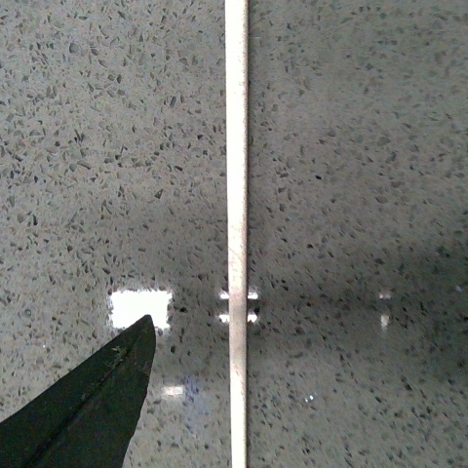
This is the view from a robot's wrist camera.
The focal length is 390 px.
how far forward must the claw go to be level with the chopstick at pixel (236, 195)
~4.4 cm
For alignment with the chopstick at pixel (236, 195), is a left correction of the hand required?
yep
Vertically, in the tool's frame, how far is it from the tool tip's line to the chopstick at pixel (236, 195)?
up 1.7 cm
